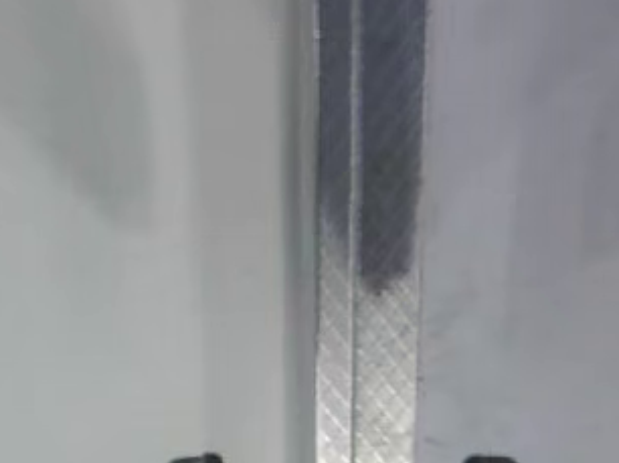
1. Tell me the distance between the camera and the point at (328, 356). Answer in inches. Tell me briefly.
Around 6.0 inches.
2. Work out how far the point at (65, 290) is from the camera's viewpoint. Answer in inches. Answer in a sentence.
It's about 5.7 inches away.
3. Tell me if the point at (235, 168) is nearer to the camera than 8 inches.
Yep
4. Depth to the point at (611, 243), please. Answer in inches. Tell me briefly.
About 6.0 inches from the camera.
